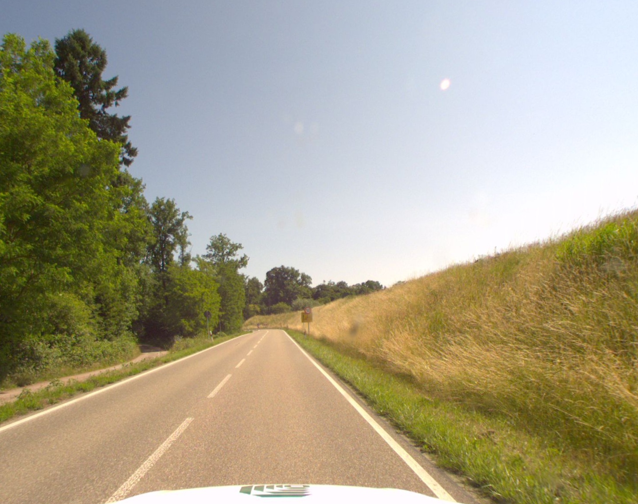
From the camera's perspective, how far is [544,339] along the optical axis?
7.90 metres

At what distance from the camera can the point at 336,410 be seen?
23.6ft

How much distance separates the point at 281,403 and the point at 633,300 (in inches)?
243

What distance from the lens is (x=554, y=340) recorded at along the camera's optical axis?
7687 mm

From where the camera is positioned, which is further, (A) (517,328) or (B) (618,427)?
(A) (517,328)

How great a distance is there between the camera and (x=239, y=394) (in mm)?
8935

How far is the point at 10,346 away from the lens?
57.4ft

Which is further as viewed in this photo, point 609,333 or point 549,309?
point 549,309

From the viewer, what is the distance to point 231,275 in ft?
210

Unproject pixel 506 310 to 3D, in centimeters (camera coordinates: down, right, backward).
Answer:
(170, 524, -1285)

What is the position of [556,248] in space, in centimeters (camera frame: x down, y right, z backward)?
(-1, 746, -1495)

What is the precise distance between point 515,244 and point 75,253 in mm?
18293

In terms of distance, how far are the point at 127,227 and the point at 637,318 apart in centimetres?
1638

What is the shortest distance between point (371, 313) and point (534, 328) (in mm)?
18663

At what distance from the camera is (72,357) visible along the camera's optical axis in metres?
21.8

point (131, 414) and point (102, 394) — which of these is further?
point (102, 394)

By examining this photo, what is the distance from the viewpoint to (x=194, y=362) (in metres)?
16.6

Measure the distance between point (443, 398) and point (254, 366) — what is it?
7911 millimetres

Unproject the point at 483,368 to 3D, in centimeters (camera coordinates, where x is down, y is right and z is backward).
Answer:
(210, 291, -792)

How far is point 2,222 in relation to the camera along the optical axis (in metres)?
10.5

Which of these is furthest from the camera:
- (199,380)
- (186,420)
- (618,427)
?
(199,380)

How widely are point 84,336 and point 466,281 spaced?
21.9 metres

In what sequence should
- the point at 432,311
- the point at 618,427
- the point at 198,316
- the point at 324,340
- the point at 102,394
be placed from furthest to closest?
the point at 198,316 → the point at 324,340 → the point at 432,311 → the point at 102,394 → the point at 618,427
